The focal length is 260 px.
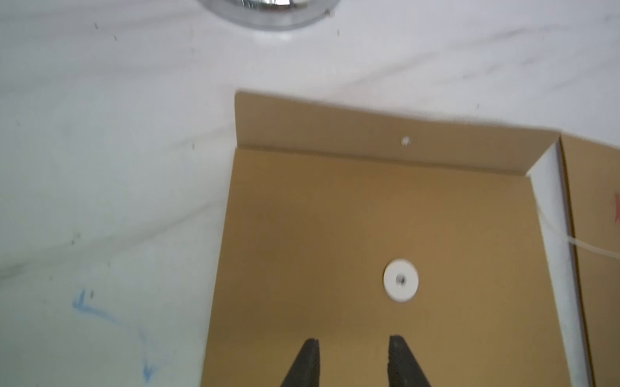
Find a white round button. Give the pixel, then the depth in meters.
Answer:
[400, 279], 0.171 meters

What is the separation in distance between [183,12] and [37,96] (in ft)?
0.36

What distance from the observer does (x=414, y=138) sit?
18.5 cm

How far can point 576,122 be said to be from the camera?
22.5cm

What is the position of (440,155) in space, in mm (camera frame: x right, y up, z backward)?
(102, 27, -194)

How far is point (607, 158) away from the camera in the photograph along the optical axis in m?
0.21

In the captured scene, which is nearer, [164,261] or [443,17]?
[164,261]

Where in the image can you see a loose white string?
(597,249)

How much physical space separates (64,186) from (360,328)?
0.642ft

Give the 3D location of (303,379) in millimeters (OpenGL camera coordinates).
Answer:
(-1, -48, -73)

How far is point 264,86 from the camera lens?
0.688 feet

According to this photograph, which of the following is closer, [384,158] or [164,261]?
[164,261]

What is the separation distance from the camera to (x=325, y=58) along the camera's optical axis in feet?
0.73

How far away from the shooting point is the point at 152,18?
0.22 m

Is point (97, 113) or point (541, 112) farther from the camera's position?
point (541, 112)

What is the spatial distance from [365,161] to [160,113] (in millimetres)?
145

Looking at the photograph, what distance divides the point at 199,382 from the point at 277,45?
22.4cm

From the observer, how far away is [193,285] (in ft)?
0.54

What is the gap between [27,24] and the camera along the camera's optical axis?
0.689ft
